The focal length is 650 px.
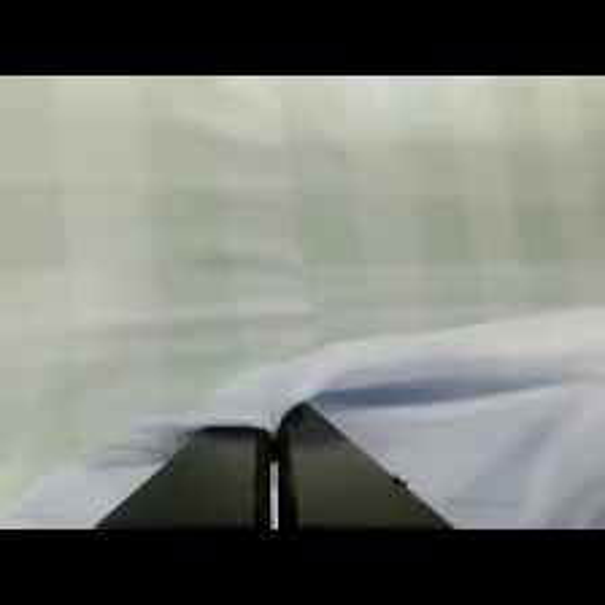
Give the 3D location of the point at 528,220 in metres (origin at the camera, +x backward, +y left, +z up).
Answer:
(-0.410, -0.156, 0.059)

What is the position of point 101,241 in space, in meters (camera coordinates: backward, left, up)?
(-0.294, 0.082, 0.032)

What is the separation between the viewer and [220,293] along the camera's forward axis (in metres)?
0.314

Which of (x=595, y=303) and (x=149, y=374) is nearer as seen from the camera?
(x=149, y=374)

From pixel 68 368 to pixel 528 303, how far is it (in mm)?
272

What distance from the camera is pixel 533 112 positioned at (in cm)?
42.8

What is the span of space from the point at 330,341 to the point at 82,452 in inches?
5.25

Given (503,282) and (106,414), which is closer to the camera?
(106,414)

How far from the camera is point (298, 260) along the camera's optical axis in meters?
0.335

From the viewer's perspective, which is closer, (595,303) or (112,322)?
(112,322)

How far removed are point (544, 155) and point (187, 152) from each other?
0.245 meters

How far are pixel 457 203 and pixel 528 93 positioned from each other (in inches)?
4.24

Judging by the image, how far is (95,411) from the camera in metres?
0.280

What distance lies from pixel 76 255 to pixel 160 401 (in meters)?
0.075

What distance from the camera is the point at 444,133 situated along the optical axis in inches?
15.45

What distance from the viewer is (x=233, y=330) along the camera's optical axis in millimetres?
313

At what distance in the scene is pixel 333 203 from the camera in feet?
1.148

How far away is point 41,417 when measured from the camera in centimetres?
27.0

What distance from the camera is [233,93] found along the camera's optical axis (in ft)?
1.099

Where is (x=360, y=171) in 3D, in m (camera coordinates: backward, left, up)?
(-0.361, -0.044, 0.079)

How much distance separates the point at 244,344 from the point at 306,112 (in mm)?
134
